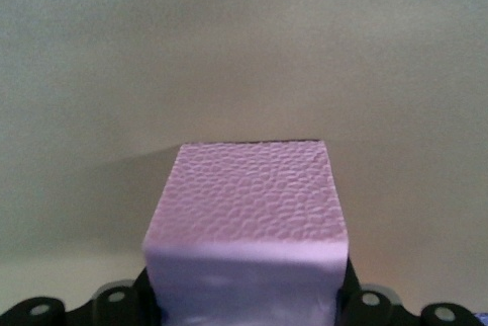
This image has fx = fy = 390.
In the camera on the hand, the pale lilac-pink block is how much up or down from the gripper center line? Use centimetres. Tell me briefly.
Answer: Offset is 3.1cm up.
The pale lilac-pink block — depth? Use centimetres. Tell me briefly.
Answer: Approximately 11.4cm.
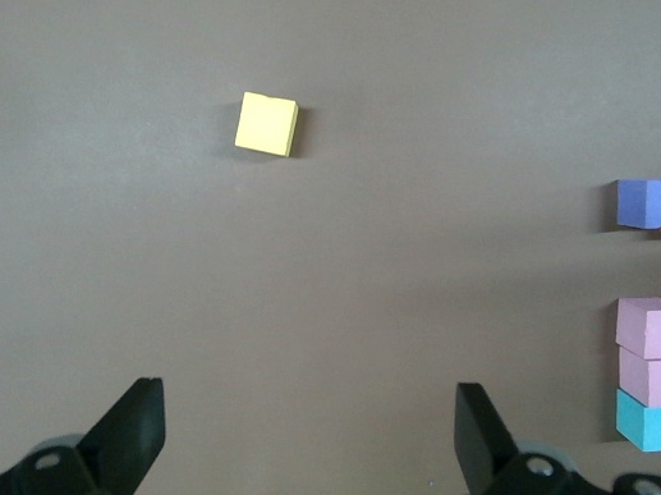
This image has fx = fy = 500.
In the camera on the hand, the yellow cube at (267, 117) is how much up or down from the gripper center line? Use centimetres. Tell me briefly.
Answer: Offset is 14.6cm up.
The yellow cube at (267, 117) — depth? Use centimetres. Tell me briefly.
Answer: Approximately 56.7cm.
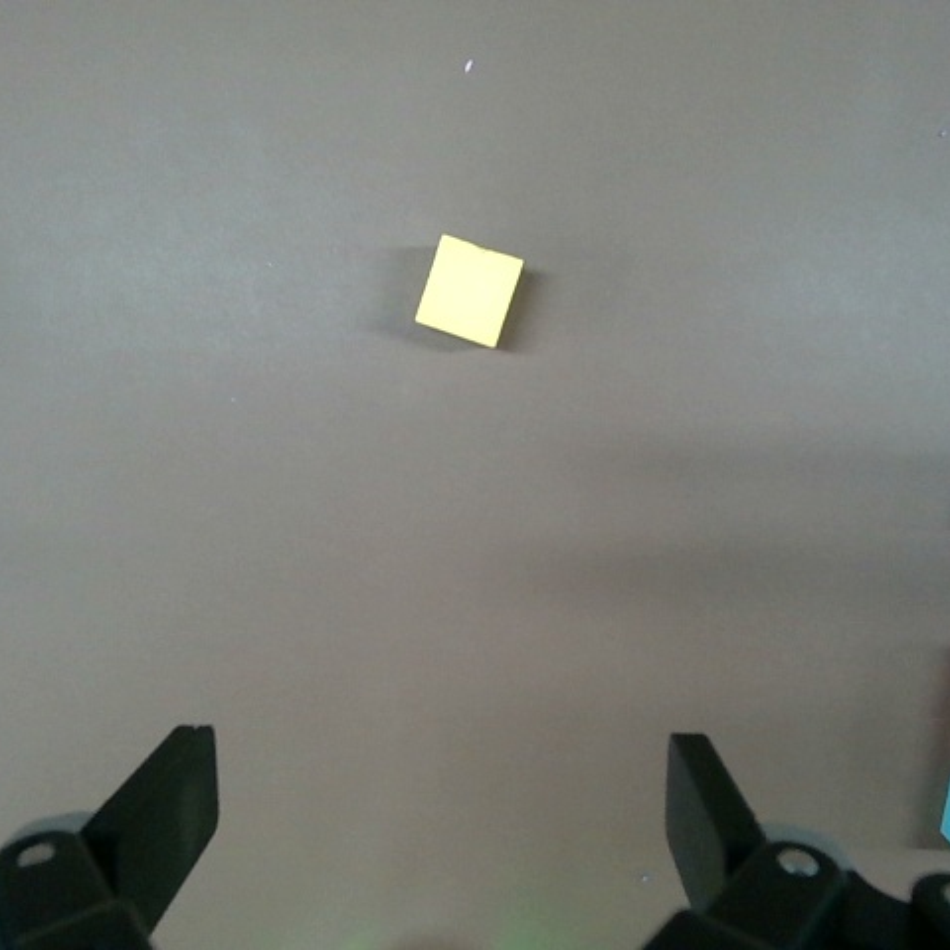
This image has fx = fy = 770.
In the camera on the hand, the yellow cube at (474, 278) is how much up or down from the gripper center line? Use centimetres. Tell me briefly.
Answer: Offset is 17.1cm up.
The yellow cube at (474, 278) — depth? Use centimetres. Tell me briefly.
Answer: Approximately 52.9cm.
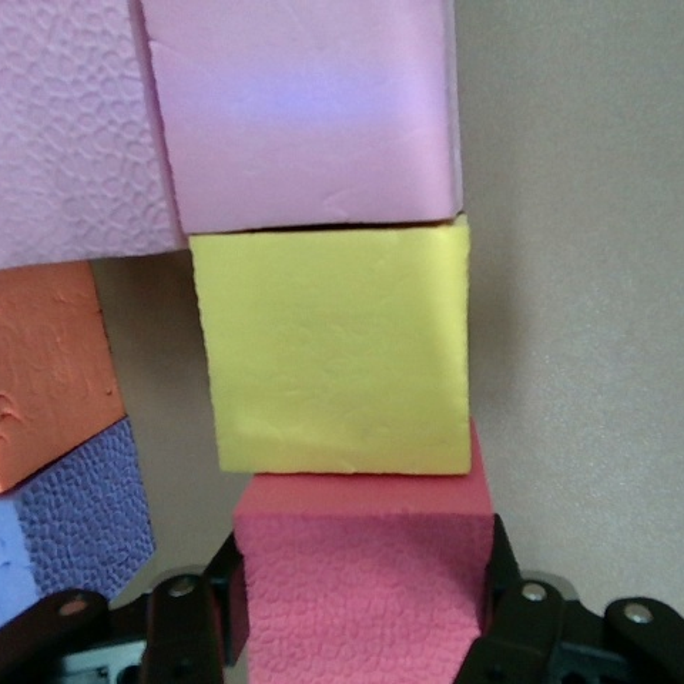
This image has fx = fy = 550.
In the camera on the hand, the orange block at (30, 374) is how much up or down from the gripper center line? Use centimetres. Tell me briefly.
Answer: Offset is 5.4cm up.
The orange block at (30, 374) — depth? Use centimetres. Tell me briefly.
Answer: Approximately 16.4cm.
